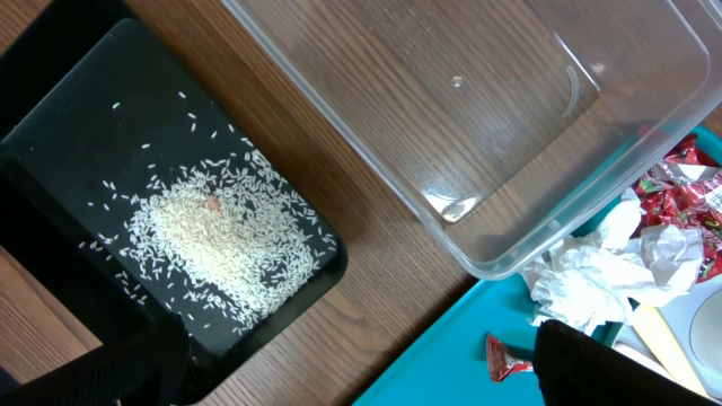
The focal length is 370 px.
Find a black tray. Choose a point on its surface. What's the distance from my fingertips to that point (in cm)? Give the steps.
Where the fingertips would meet: pixel (357, 333), depth ≈ 9.5 cm
Black tray: pixel (71, 148), depth ≈ 29.1 cm
Forward = object depth − fingertip depth = 29.1 − 9.5 = 19.6 cm
Right of the fingertips ≈ -23.1 cm
Down from the fingertips ≈ -7.8 cm
Total distance = √(forward² + right² + down²) = √(19.6² + (-23.1)² + (-7.8)²) = 31.3 cm
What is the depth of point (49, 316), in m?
0.312
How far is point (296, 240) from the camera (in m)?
0.297
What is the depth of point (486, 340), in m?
0.301
